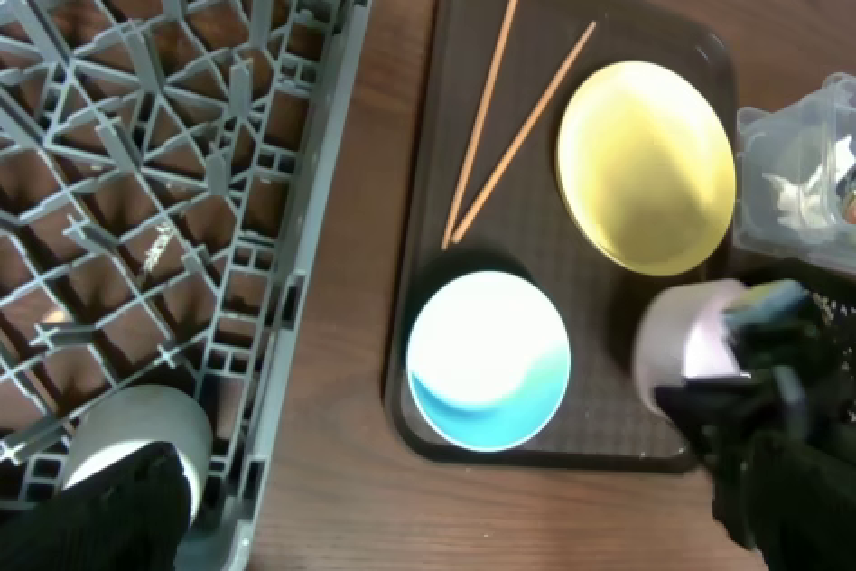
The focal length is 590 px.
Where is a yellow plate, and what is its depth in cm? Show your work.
Location: (645, 172)
Edge pixels: (645, 64), (645, 273)
Size in the image = 273 - 64 = 209 px
Physical size ~ 18.5 cm
Distance = focal length * physical size / size in the image = 590 * 18.5 / 209 = 52.2 cm
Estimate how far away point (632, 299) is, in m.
0.503
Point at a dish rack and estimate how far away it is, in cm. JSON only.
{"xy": [116, 71], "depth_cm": 36.6}
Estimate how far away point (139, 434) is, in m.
0.290
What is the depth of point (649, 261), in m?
0.508
